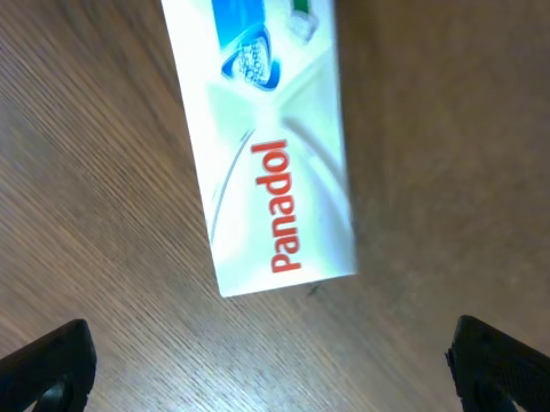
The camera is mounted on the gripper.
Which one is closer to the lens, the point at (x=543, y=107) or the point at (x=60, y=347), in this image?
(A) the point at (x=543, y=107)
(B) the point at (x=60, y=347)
(B) the point at (x=60, y=347)
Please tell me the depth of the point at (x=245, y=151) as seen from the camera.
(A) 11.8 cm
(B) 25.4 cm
(A) 11.8 cm
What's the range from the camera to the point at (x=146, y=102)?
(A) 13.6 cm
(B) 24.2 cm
(A) 13.6 cm
